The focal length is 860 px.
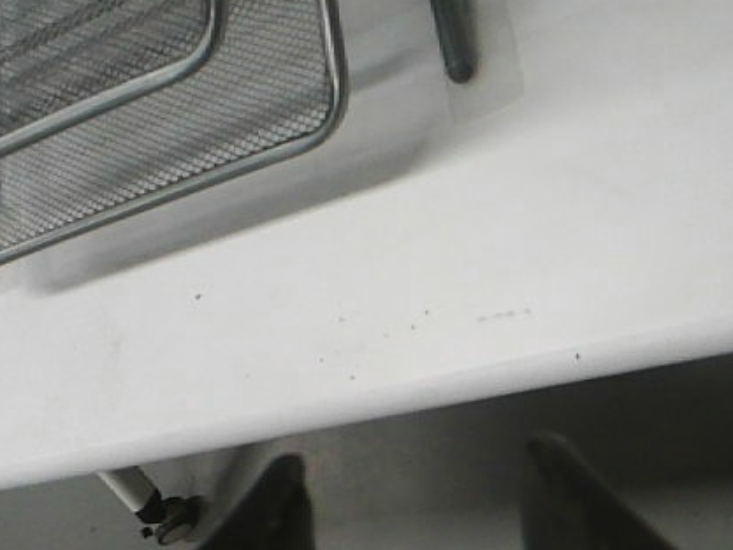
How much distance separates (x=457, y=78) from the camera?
32.5 centimetres

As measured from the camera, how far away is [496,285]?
30.7 cm

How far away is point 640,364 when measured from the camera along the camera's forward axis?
0.282m

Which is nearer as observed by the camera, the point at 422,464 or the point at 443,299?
the point at 443,299

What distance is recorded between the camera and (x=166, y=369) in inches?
15.27

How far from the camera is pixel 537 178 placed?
30.4 cm

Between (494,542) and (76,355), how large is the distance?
80.1 cm

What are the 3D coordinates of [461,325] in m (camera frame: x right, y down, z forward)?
(0.034, 0.019, 0.312)

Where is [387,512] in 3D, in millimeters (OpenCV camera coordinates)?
(29, 327, 1195)

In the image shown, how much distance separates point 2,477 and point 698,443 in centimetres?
77.4

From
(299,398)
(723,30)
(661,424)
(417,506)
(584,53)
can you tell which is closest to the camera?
(723,30)

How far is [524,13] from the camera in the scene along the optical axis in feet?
1.040

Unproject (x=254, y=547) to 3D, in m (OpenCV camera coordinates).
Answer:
(-0.012, 0.030, 0.097)

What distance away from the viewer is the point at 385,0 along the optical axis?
353 millimetres

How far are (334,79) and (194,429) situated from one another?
0.167m

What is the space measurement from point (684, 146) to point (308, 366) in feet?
0.537

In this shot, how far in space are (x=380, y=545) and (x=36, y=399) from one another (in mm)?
843

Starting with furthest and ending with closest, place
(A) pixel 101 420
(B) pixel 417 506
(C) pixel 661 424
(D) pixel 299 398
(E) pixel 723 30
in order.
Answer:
(B) pixel 417 506 > (C) pixel 661 424 > (A) pixel 101 420 > (D) pixel 299 398 > (E) pixel 723 30

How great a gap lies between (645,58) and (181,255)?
0.215 meters

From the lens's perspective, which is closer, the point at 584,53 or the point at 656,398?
the point at 584,53

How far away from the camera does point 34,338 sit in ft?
1.441

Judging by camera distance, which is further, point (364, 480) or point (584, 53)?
point (364, 480)

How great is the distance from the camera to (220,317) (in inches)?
14.77
